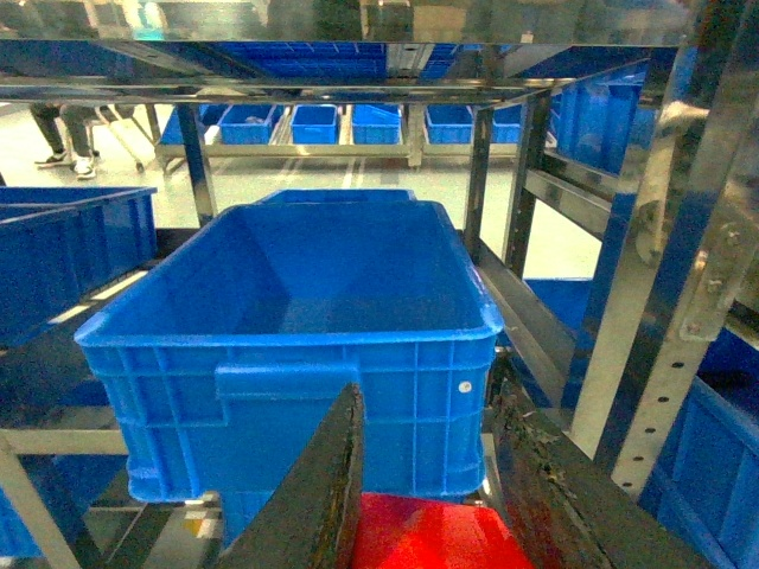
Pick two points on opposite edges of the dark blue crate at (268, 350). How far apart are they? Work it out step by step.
Real size: about 30.2 cm
Edge pixels: (86, 354), (492, 347)
Size in pixels = sqrt((492 - 86)^2 + (354 - 347)^2) = 406 px
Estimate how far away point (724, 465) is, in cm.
55.6
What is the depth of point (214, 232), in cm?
62.5
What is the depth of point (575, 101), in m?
1.051
